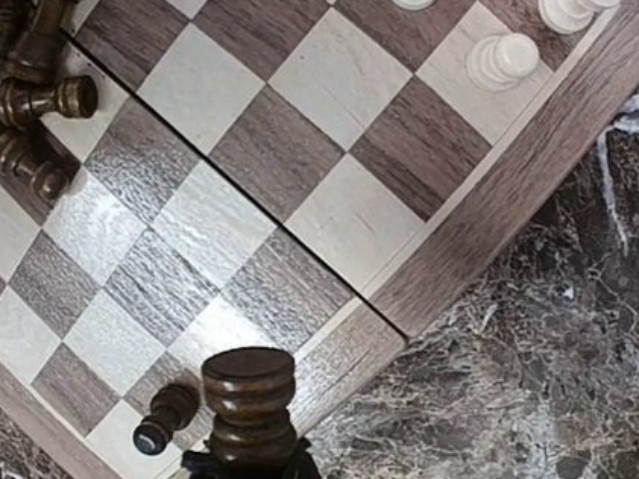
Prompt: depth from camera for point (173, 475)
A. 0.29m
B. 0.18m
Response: B

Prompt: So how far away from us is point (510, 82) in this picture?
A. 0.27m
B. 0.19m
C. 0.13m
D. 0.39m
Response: C

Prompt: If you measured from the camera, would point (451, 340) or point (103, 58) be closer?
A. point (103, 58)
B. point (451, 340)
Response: A

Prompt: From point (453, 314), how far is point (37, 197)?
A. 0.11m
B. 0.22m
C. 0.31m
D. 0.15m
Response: D

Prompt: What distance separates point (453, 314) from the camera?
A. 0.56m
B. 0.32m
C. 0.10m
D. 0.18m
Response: D

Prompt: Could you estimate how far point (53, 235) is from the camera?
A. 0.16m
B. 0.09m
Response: A

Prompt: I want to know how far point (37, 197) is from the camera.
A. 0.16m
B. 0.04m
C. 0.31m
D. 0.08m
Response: A

